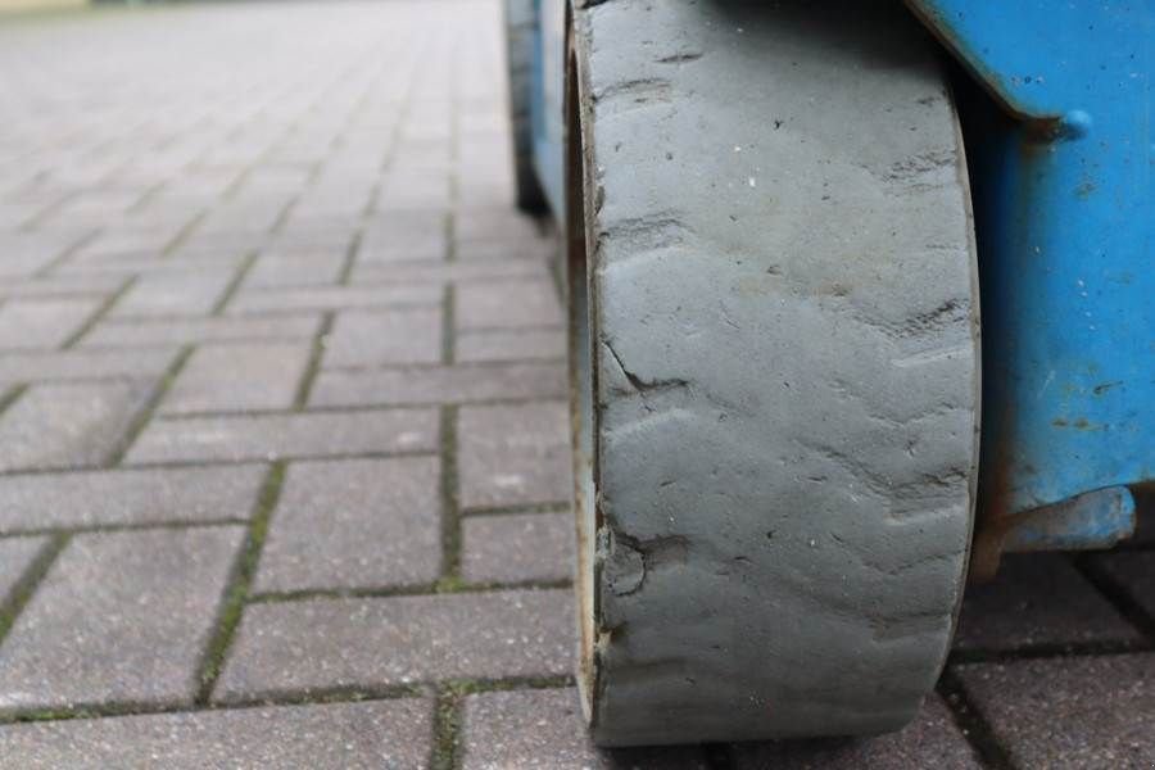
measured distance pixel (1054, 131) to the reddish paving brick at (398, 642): 39.7 centimetres
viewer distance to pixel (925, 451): 72.1 centimetres
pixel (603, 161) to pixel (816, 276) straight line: 9.1 centimetres
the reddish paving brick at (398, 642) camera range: 93.0 centimetres
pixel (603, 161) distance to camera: 73.1 centimetres
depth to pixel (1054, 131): 72.9 centimetres
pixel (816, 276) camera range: 72.3 centimetres
